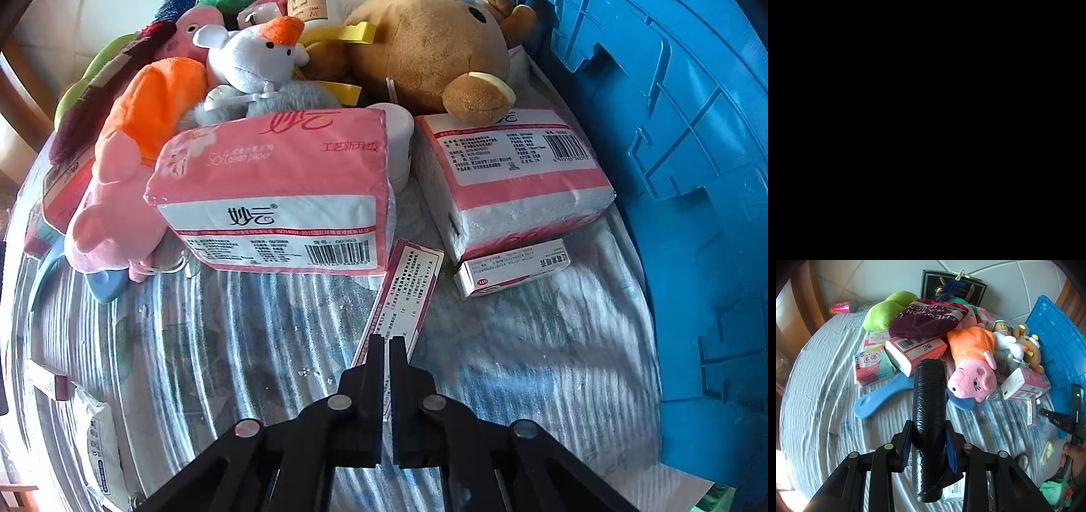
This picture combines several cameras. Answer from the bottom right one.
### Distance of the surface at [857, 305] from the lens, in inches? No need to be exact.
16 inches

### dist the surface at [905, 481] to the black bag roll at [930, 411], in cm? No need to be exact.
18 centimetres

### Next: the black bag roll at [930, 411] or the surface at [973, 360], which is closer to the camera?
the black bag roll at [930, 411]

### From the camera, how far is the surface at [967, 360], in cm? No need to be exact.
24 centimetres

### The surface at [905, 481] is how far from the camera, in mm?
181 millimetres

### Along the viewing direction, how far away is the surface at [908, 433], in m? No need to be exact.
0.10 metres

